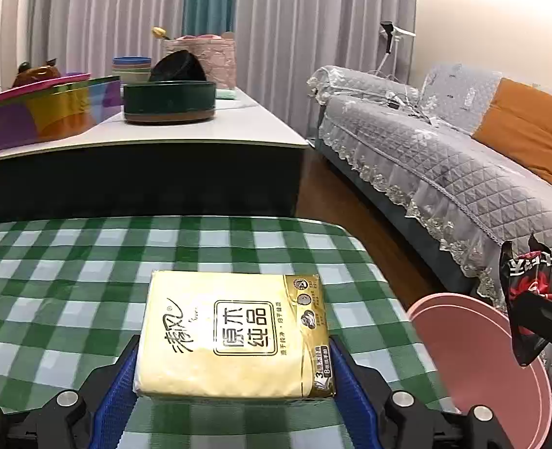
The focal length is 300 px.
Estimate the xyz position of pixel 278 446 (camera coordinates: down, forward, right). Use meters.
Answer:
(0.129, 0.141, 0.006)

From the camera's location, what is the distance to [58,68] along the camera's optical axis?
146.5 centimetres

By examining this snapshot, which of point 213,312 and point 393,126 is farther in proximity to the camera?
point 393,126

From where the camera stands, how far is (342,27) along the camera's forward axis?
185.4cm

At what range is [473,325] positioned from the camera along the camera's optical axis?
347 mm

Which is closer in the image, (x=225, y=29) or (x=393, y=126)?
(x=393, y=126)

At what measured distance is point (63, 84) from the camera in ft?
0.943

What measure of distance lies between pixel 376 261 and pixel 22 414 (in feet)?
3.102

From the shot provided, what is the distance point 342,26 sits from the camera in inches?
72.67

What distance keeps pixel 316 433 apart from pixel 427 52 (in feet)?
8.047

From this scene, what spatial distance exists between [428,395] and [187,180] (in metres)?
0.326

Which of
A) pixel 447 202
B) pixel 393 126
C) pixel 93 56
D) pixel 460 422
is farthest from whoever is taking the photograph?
pixel 93 56

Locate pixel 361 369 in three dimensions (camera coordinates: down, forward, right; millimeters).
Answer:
(47, 89, 30)

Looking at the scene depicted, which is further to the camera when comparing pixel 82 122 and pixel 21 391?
pixel 82 122

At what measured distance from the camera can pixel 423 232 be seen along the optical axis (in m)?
0.844

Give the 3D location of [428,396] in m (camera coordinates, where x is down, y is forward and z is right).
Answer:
(0.124, 0.179, 0.121)

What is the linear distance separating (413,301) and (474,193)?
337 mm

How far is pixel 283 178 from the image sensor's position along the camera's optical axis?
0.364m

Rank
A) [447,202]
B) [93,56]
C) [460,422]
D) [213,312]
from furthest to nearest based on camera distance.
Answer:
[93,56] → [447,202] → [213,312] → [460,422]

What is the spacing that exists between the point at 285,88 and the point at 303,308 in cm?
209.6

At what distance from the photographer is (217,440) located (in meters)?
0.139

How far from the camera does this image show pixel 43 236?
0.920ft

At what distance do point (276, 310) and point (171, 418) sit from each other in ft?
0.360
